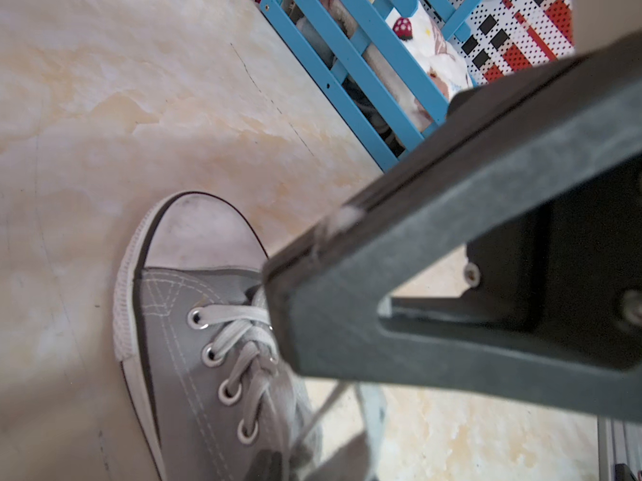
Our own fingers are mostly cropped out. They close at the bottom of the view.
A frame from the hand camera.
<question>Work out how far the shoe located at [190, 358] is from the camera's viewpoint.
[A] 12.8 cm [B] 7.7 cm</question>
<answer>A</answer>
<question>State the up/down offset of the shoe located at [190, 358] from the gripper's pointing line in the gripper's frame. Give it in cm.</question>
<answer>0.5 cm up</answer>
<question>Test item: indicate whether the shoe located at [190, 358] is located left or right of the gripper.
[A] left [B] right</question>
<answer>A</answer>
